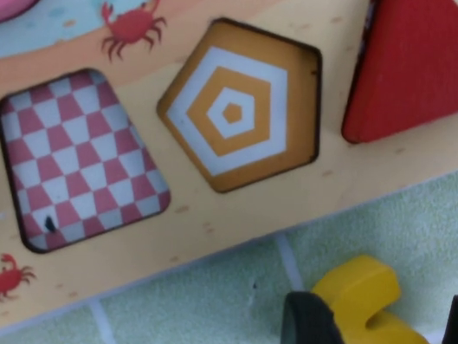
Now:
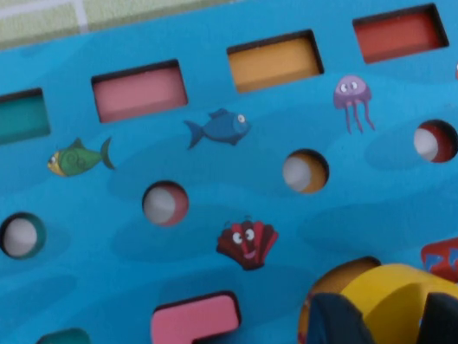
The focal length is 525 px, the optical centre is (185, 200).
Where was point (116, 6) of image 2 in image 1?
out of view
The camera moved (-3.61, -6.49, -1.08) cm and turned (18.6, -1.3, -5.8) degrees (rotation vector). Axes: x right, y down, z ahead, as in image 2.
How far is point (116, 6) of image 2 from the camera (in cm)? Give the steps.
Match in image 1: out of view, so can't triangulate
Estimated depth ≈ 18.5 cm
